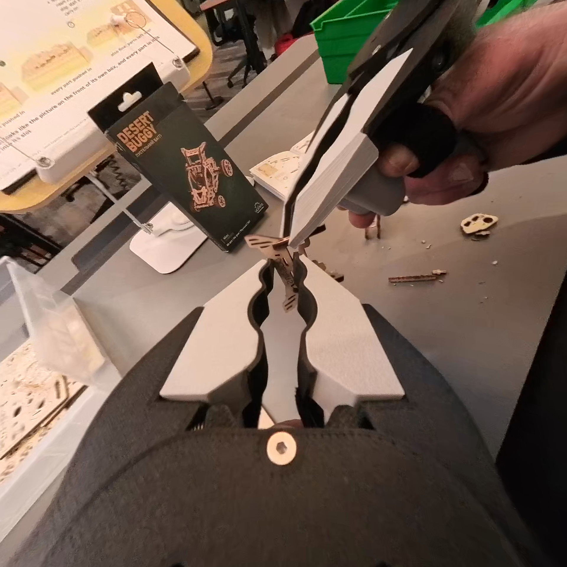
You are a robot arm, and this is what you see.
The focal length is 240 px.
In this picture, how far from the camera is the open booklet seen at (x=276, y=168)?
0.397 m

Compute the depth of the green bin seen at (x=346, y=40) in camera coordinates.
0.428 m

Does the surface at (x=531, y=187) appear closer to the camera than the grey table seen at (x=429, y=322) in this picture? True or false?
False

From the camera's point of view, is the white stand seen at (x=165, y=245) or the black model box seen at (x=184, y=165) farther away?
The white stand

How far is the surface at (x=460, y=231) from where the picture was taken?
0.247 m

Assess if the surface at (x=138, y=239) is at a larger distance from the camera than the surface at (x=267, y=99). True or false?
False

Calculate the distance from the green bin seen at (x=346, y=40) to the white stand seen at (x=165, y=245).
0.489 m

